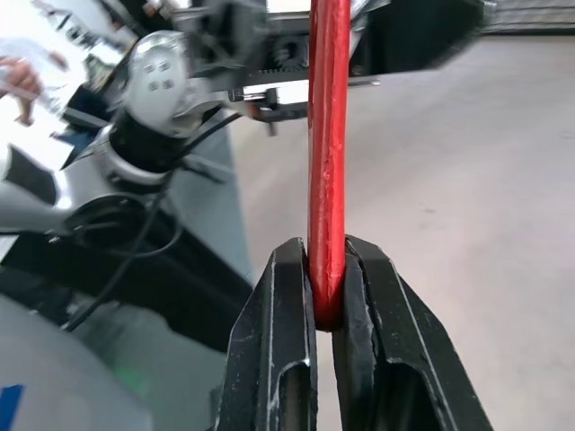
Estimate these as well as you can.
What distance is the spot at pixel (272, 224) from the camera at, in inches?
~10.8 inches
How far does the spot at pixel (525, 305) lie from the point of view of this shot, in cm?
~14.1 centimetres
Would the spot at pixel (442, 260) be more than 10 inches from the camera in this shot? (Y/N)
N
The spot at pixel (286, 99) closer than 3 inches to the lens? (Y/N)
N
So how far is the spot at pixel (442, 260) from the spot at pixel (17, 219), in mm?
~298 millimetres
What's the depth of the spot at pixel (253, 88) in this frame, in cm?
~14.4 centimetres
